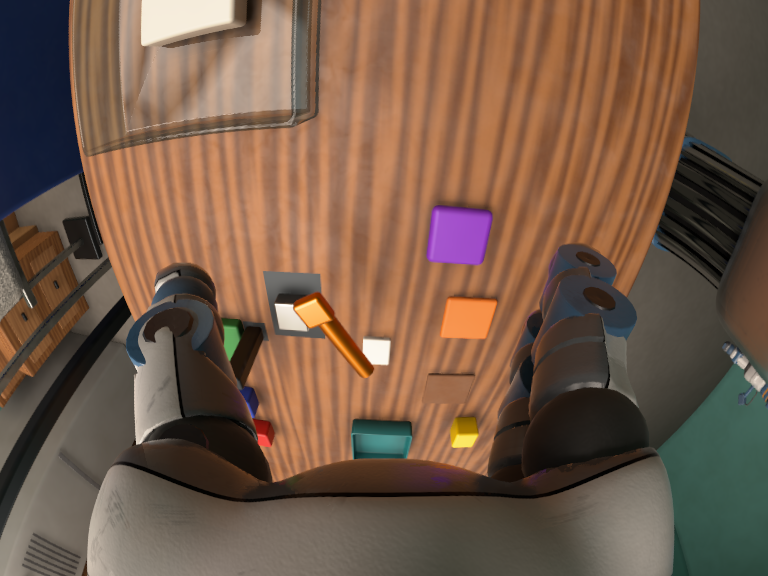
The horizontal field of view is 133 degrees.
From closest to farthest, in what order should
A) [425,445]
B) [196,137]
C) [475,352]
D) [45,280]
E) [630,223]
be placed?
1. [196,137]
2. [630,223]
3. [475,352]
4. [425,445]
5. [45,280]

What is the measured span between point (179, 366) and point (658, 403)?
3138mm

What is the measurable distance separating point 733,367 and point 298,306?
3664 millimetres

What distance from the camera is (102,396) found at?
138.8 centimetres

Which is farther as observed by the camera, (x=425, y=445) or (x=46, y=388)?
(x=46, y=388)

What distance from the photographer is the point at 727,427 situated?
1650 mm

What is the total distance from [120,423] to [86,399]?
358 mm

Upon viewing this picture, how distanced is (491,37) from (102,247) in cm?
184.7

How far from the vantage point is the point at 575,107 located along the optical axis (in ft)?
1.039

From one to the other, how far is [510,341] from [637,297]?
135.8 centimetres

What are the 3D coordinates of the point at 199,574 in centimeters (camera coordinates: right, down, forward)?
(-2.1, 3.2, 2.3)

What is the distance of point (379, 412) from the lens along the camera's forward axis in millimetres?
660

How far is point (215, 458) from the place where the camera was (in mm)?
43

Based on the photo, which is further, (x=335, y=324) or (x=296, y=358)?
(x=296, y=358)

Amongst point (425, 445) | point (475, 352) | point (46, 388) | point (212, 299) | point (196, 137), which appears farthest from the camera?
point (46, 388)

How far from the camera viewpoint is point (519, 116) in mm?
332

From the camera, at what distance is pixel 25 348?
0.571m

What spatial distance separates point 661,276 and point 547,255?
4.749ft

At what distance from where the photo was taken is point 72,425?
1.102 m

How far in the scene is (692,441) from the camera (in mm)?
2058

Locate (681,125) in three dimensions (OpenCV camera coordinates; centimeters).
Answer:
(43.6, -23.8, 30.0)

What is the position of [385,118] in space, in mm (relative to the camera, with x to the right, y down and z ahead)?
(2, -194, 344)

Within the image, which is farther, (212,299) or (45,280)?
(45,280)
